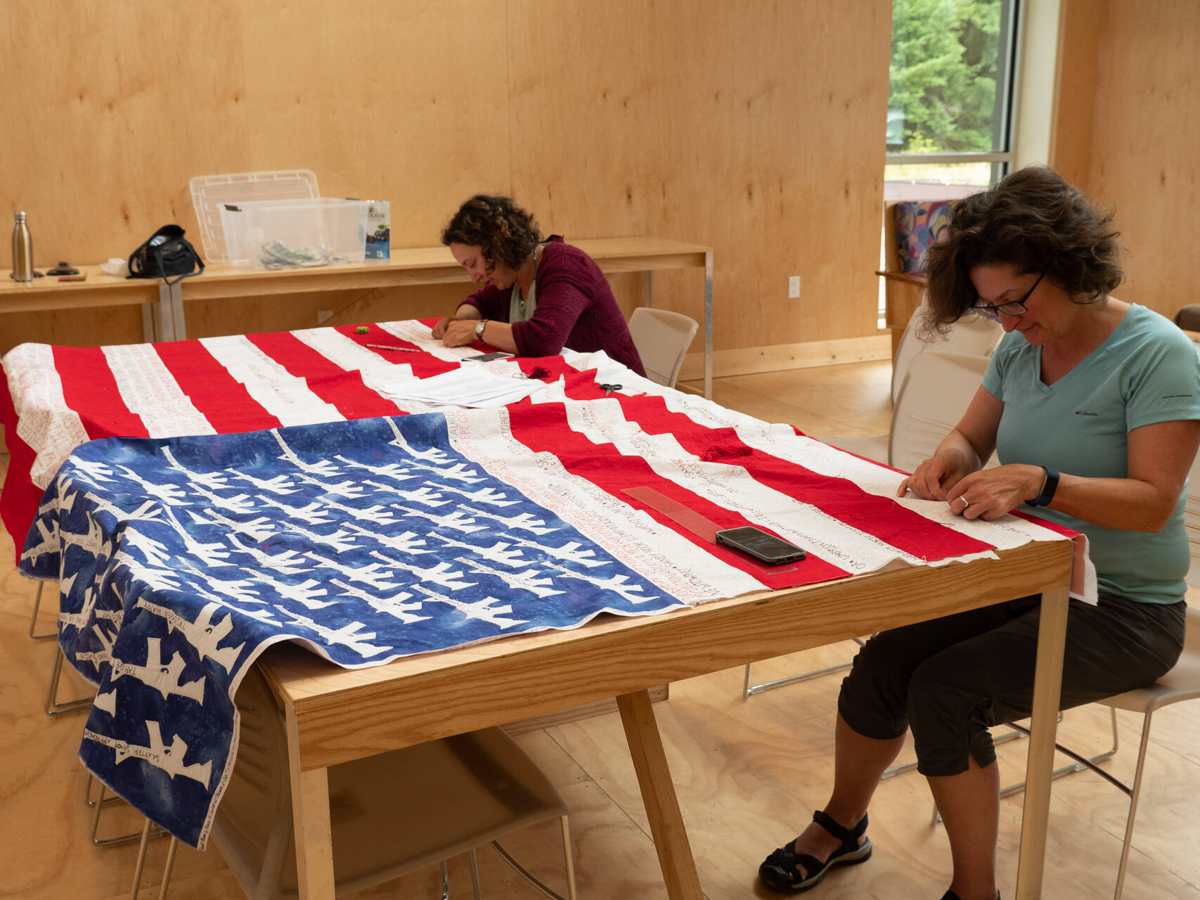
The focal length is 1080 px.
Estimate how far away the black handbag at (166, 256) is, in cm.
375.2
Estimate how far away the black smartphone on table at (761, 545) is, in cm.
124.9
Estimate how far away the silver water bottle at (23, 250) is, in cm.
365.6
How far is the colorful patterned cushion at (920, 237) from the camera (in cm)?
496.9
